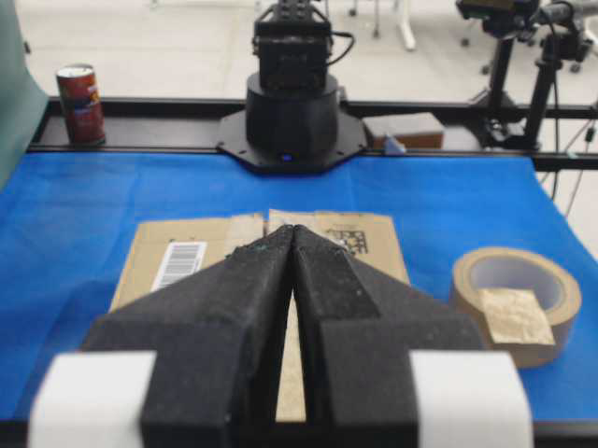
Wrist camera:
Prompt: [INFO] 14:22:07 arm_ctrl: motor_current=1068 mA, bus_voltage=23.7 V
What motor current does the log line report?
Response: 1068 mA

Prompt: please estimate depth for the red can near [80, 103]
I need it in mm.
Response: 825

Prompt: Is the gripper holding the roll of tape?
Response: No, the tape is resting on the table.

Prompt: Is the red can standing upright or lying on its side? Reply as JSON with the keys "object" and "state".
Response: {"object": "red can", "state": "upright"}

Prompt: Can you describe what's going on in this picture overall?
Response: A dark gripper with pale pads reaches over a table with a bright blue surface, where a flat piece of brown cardboard with a printed label lies beneath it. A roll of tan tape sits to the right, and a red can stands at the back left. A black robot base is mounted at the far edge of the table, with a pale floor beyond it.

